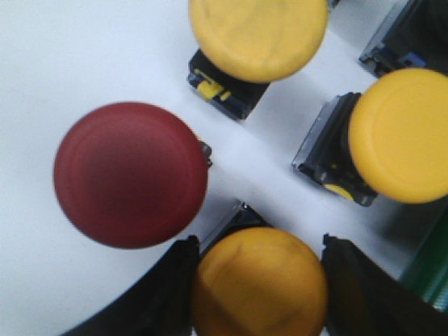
[request] If you packed items into a bag while scanning the picture left to right, would the red button seen at [131, 169] go in after the yellow button seen at [415, 135]?
[reply] no
[request] In which direction, right or left, would the yellow button seen at [415, 135] travel across the frame if it were brought toward the middle?
[reply] left
